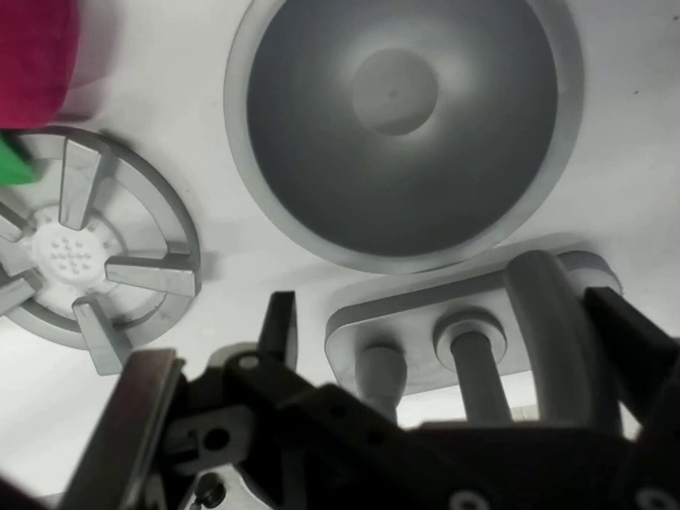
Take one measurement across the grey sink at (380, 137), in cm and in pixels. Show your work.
Actual span: about 16.0 cm
Endpoints: (227, 137), (576, 137)
Apparent span = 576 - 227 = 349 px
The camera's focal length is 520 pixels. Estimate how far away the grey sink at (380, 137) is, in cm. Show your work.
Distance = focal length * actual span / apparent span = 520 * 16.0 / 349 = 23.8 cm
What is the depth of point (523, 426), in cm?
9.9
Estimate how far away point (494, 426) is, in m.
0.099
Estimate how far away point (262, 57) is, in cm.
22.9
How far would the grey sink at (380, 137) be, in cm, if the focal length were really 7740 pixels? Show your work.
Distance = focal length * actual span / apparent span = 7740 * 16.0 / 349 = 354.8 cm
